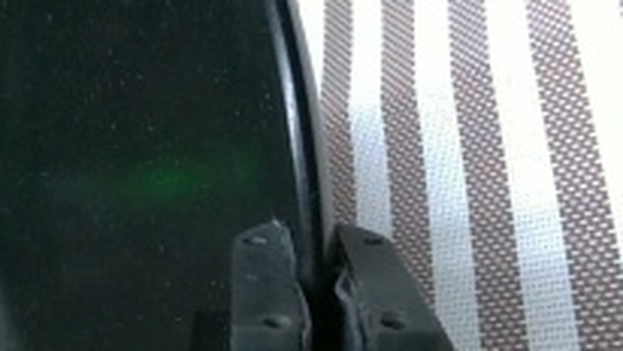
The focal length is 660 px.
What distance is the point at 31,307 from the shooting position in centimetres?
20.7

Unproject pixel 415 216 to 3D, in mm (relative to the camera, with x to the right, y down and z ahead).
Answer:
(29, 12, 190)

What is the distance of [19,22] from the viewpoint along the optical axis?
0.21m

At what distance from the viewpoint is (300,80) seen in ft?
0.30

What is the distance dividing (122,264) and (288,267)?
10.1 centimetres

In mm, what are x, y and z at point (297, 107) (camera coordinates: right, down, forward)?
(-2, -9, 91)

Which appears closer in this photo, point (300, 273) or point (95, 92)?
point (300, 273)

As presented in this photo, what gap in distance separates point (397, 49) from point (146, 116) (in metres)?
0.09

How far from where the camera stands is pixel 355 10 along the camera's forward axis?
240 mm

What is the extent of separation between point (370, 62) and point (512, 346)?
0.10 metres

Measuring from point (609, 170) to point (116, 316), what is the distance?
133mm

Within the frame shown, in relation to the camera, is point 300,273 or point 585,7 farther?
point 585,7

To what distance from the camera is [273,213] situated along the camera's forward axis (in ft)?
0.39

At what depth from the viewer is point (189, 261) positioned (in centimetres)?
15.8

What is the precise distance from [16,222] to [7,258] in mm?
14

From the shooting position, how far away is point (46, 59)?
198 millimetres

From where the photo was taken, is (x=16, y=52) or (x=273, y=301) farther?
(x=16, y=52)

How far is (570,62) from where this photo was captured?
0.19m

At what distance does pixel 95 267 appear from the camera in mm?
186

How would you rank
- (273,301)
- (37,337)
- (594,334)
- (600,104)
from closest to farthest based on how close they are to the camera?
(273,301) < (594,334) < (600,104) < (37,337)

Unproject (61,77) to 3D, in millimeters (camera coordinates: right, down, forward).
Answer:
(-75, -29, 193)

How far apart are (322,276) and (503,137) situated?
0.11 meters

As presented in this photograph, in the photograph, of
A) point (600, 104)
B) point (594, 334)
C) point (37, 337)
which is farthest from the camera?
point (37, 337)
